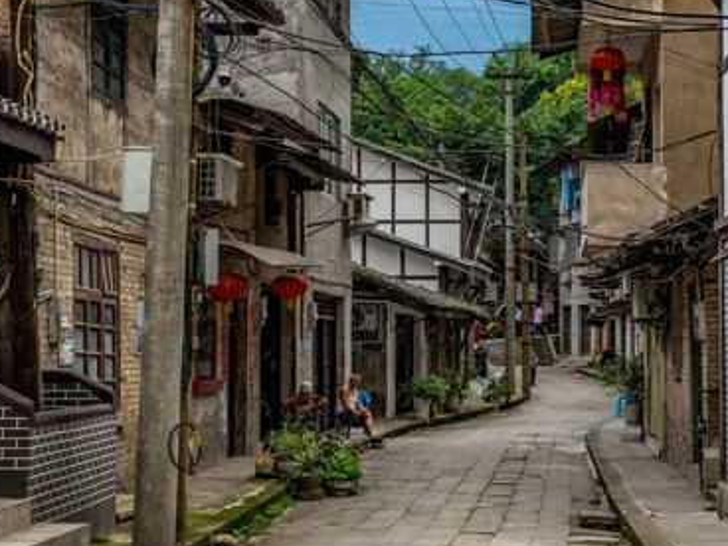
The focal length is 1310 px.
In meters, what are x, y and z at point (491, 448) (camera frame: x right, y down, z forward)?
(2.39, 3.29, 24.50)

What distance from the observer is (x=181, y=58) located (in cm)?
1058

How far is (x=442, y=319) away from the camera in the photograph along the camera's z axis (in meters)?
38.0

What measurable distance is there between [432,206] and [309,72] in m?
18.6

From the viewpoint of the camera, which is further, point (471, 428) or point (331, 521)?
point (471, 428)

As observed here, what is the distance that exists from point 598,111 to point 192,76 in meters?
11.2

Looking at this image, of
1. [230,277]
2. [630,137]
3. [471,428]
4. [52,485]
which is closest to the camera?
[52,485]

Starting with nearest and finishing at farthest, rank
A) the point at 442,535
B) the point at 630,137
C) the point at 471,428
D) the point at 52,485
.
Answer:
the point at 52,485
the point at 442,535
the point at 630,137
the point at 471,428

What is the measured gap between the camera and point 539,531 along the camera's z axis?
1354 centimetres

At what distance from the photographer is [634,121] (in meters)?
25.2

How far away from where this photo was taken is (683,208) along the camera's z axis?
18.7 m

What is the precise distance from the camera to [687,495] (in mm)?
15360

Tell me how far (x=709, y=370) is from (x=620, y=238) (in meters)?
3.52

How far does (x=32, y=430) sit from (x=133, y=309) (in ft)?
18.4

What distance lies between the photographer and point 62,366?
1280cm

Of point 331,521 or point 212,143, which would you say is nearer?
point 331,521

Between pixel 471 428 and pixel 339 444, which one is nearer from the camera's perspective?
pixel 339 444

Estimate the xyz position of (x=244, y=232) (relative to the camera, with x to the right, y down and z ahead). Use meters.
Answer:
(-1.77, -0.60, 19.68)

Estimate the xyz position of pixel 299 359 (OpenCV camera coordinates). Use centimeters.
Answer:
(-112, 151, 2307)

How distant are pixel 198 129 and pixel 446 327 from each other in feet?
101

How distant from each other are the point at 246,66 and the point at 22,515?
46.6 feet

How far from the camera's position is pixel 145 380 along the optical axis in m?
10.6

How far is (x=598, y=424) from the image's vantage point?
104ft
